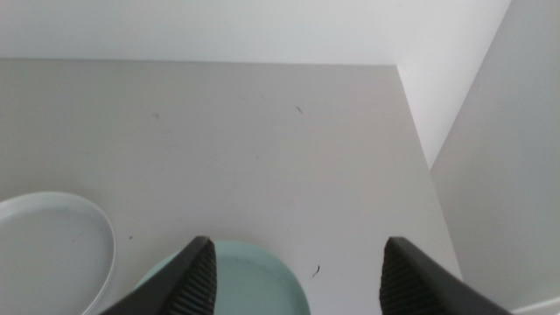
1. What horizontal-and-vertical displacement aligns the gripper with the mint green bowl at (236, 280) in cm? Roughly is fine. Format: JSON Count left and up as positive.
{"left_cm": 5, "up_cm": -20}
2. Distance the end effector must still advance to draw level with the white bowl at (52, 249) in cm? Roughly is fine. Format: JSON
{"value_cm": 28}
3. quick check: the white bowl at (52, 249) left or right of the tool tip
Format: JSON
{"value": "left"}
